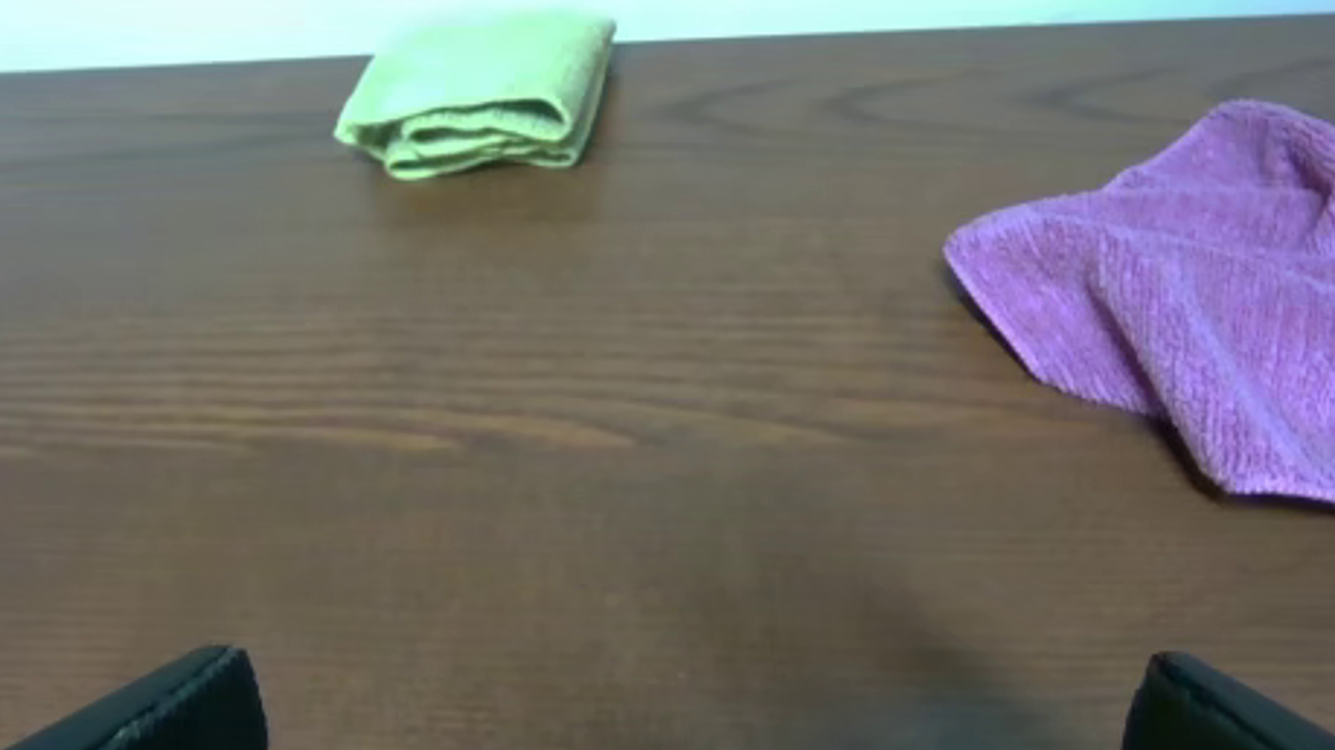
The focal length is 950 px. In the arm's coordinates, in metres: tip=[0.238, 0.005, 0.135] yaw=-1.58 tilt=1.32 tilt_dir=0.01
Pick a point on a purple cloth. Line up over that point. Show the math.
Purple cloth: at (1321, 289)
Spot straight below the gripper: below the image
Gap right in the image ≈ 0.227 m
Gap up in the image ≈ 0.230 m
Image right, in the arm's axes = (cos(yaw), sin(yaw)) = (cos(-1.58), sin(-1.58)) = (-0.009, -1.000)
Image up, in the arm's axes = (-sin(yaw), cos(yaw)) = (1.000, -0.009)
Move = gap right × image right + gap up × image up = 0.227 × (-0.009, -1.000) + 0.230 × (1.000, -0.009) = (0.228, -0.229) m
New position = tip + move = (0.238, 0.005) + (0.228, -0.229) = (0.466, -0.224) m
Length of the move = √(0.228² + (-0.229)²) = 0.323 m
Lined up before the move (within 0.02 m)? 0.323 ≥ 0.02, so no
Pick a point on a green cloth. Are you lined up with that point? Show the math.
Green cloth: at (475, 97)
Spot straight below the gripper: below the image
Gap right in the image ≈ -0.106 m
Gap up in the image ≈ 0.376 m
Image right, in the arm's axes = (cos(yaw), sin(yaw)) = (cos(-1.58), sin(-1.58)) = (-0.009, -1.000)
Image up, in the arm's axes = (-sin(yaw), cos(yaw)) = (1.000, -0.009)
Move = gap right × image right + gap up × image up = -0.106 × (-0.009, -1.000) + 0.376 × (1.000, -0.009) = (0.377, 0.103) m
New position = tip + move = (0.238, 0.005) + (0.377, 0.103) = (0.615, 0.108) m
Length of the move = √(0.377² + 0.103²) = 0.391 m
Lined up (within 0.02 m)? 0.391 ≥ 0.02, so no
